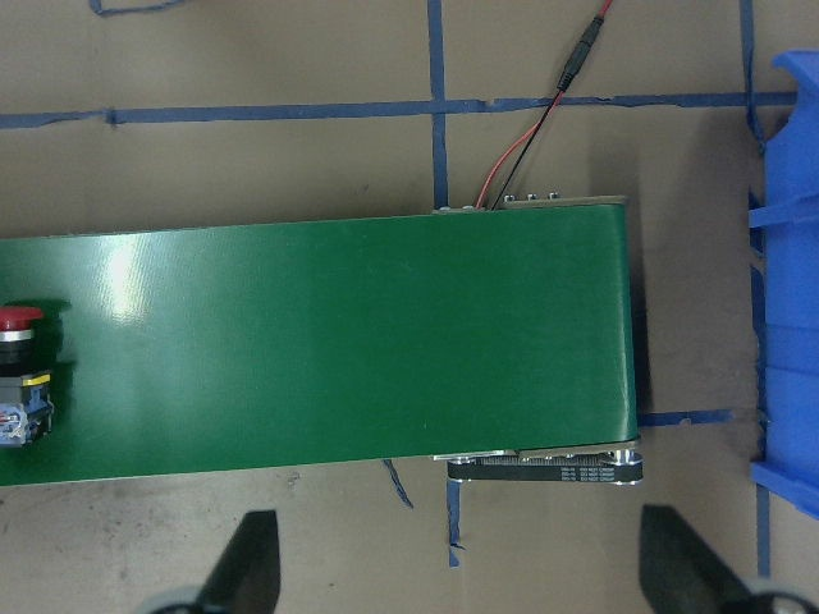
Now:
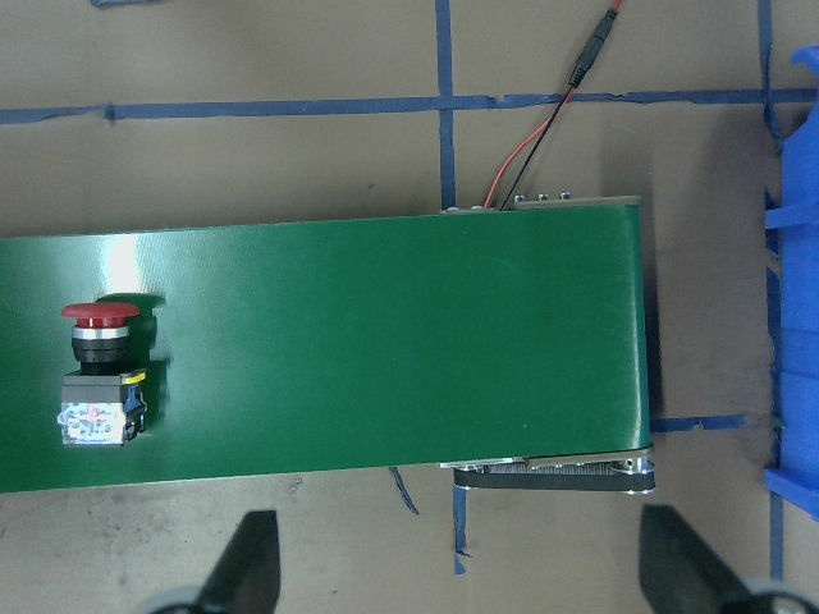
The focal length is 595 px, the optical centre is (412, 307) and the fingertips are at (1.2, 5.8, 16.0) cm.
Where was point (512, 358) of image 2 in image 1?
[502, 353]
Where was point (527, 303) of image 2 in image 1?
[517, 300]
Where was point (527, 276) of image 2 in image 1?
[517, 274]
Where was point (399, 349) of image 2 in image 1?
[391, 345]
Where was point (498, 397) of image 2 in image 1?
[488, 391]
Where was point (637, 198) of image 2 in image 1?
[624, 198]
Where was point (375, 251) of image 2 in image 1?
[369, 249]
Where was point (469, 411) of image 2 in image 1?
[460, 404]
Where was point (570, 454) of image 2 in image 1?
[559, 446]
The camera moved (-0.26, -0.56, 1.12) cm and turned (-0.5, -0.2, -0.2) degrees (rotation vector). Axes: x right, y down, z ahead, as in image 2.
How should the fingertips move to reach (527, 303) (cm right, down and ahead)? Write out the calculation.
In image 1: (517, 300)
Lens distortion: small
Corrected for the turn = (517, 300) rotated by (0.5, 0.2, 0.2) degrees = (519, 295)
Disparity in x = 519 − 527 = -8 px, too small to triangulate
Estimated depth ≈ 36.2 cm
Right of the camera = (x − centre x) × depth / focal length = (527 − 412) × 36.2 / 595 = 7.0 cm
Down from the camera = (y − centre y) × depth / focal length = (303 − 307) × 36.2 / 595 = -0.2 cm
Offset = (right, down, depth) − fingertips = (7.0, -0.2, 36.2) − (1.2, 5.8, 16.0) = (5.8, -6.0, 20.2) cm
Between the fingers? no
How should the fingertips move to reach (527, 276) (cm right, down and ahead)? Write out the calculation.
In image 1: (517, 274)
Lens distortion: small
Corrected for the turn = (517, 274) rotated by (0.5, 0.2, 0.2) degrees = (519, 269)
Disparity in x = 519 − 527 = -8 px, too small to triangulate
Estimated depth ≈ 36.1 cm
Right of the camera = (x − centre x) × depth / focal length = (527 − 412) × 36.1 / 595 = 7.0 cm
Down from the camera = (y − centre y) × depth / focal length = (276 − 307) × 36.1 / 595 = -1.9 cm
Offset = (right, down, depth) − fingertips = (7.0, -1.9, 36.1) − (1.2, 5.8, 16.0) = (5.8, -7.7, 20.1) cm
Between the fingers? no
